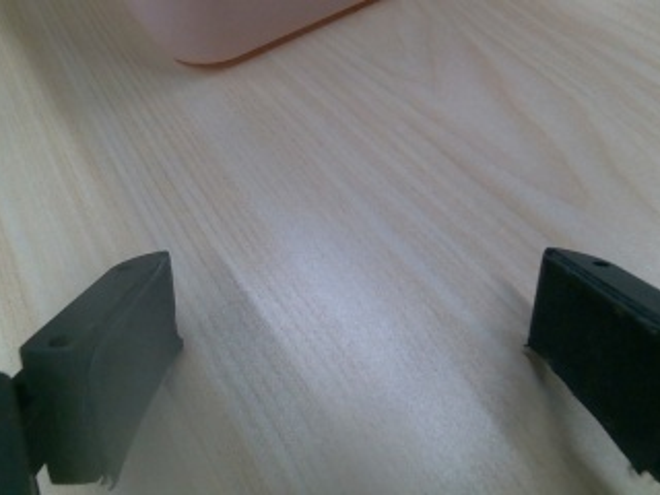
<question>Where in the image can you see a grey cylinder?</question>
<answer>No grey cylinder in this image</answer>
<question>What's the distance between the pink box at <238, 25> and pixel <308, 376> in centimeters?</question>
<answer>11.8 cm</answer>
<question>Pixel <471, 238> or pixel <23, 48>, farther from camera?</question>
<answer>Pixel <23, 48></answer>
<question>What is the depth value of pixel <67, 124> in centimeters?</question>
<answer>14.6 cm</answer>
